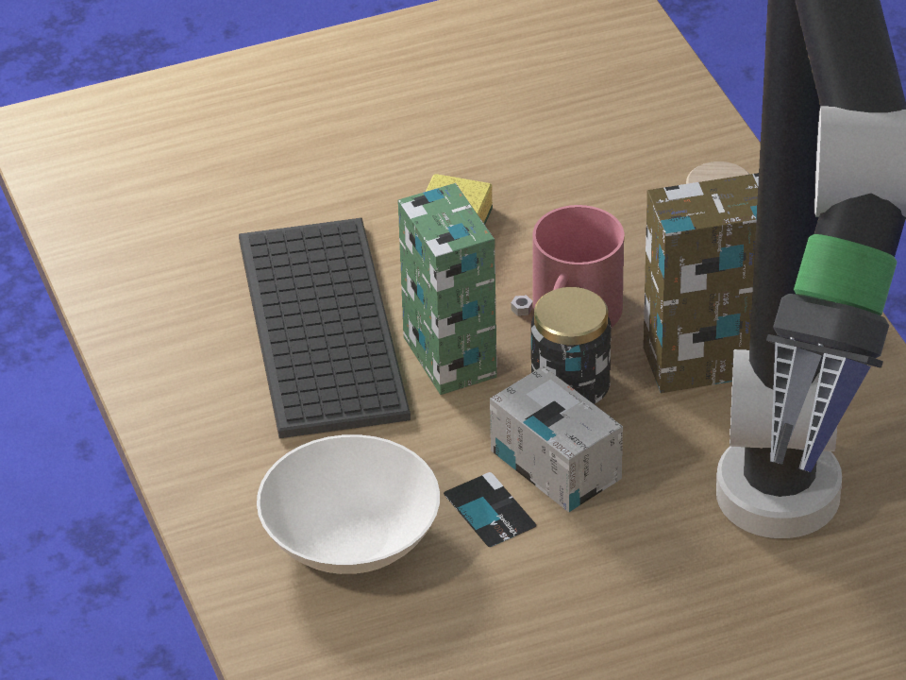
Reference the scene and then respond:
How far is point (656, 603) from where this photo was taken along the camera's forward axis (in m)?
3.037

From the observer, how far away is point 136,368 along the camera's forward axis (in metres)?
3.288

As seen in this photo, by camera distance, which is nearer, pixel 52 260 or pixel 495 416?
pixel 495 416

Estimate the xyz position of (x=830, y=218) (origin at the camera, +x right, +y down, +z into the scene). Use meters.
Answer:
(0.305, -0.098, 2.663)

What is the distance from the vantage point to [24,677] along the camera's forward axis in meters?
3.886

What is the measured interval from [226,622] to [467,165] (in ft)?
2.279

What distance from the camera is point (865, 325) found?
263.7 centimetres

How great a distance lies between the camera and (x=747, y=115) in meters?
4.642

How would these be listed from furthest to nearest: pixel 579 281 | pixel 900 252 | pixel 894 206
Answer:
pixel 900 252 > pixel 579 281 > pixel 894 206

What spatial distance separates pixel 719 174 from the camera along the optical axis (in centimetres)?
328.3

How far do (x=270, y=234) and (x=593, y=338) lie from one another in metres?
0.416

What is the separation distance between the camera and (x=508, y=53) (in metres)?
3.658

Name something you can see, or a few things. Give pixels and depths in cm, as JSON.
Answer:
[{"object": "nut", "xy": [522, 309], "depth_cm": 332.9}, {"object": "keyboard", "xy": [323, 329], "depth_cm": 330.5}]

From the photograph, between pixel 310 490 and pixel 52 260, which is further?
pixel 52 260

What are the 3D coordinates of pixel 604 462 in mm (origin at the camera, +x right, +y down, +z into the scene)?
(144, 116, 3122)

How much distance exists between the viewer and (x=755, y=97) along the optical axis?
4672mm

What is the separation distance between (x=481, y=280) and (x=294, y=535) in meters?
0.308

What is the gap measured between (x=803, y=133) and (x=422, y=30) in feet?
2.978
